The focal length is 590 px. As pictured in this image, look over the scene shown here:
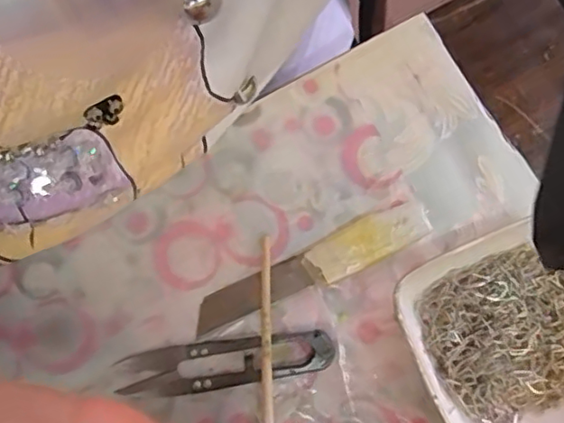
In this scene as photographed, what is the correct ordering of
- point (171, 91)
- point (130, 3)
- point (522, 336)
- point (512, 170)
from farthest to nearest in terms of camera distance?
point (512, 170), point (522, 336), point (171, 91), point (130, 3)

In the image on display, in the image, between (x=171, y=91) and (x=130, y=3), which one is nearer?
(x=130, y=3)

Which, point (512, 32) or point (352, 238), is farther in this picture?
point (512, 32)

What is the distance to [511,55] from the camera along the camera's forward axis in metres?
0.318

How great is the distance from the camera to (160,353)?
0.286 metres

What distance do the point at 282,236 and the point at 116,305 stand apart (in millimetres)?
89

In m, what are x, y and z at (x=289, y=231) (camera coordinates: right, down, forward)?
(0.004, 0.010, 0.301)

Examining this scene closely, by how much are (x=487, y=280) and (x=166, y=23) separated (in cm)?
18.6

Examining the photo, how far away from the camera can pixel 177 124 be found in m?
0.226

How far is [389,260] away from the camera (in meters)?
0.290

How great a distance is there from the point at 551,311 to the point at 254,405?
0.477 ft

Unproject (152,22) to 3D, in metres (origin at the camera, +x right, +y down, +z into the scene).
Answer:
(-0.042, -0.061, 0.189)

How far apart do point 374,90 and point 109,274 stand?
6.52 inches

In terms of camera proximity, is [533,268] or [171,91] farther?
[533,268]

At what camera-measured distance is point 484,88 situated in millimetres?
310

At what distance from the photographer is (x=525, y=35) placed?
321 mm

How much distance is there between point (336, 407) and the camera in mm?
283

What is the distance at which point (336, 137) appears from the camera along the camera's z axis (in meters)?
0.306

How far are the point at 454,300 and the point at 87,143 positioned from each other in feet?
0.588

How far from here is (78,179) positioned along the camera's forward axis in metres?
0.241

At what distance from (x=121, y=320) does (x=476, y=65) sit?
22.5 centimetres

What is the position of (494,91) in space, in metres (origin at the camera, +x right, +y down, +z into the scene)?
(0.112, -0.063, 0.310)

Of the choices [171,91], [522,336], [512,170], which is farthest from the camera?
[512,170]
